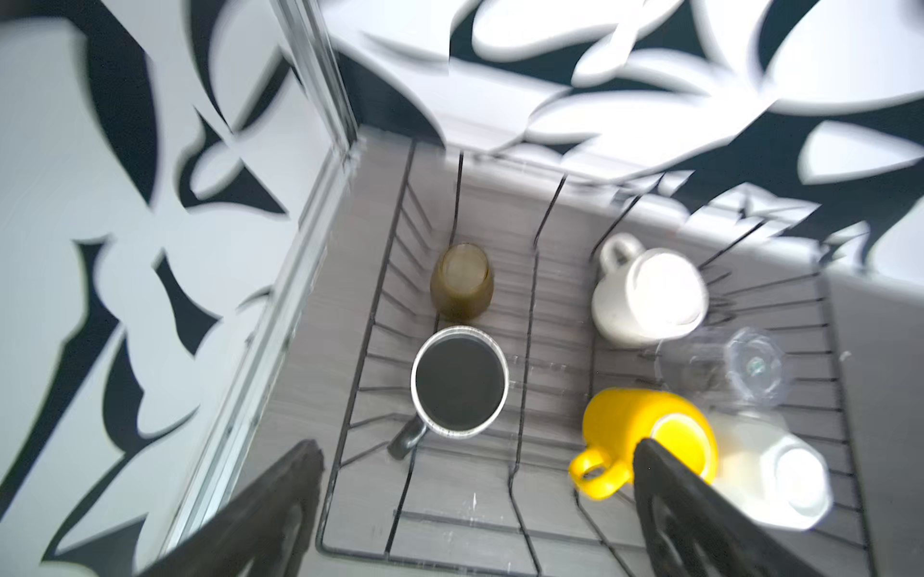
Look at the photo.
[request] If a robot told to pick up whichever of the yellow mug at (627, 415) or the black mug at (460, 375) is on the right grabbed the wrong one, which did it grab?
[a] the black mug
[b] the yellow mug
[reply] [a] the black mug
[request] After rotating the image a quarter turn to the right, would the black mug at (460, 375) sit below or above the yellow mug at (627, 415)?
[a] above
[b] below
[reply] [a] above
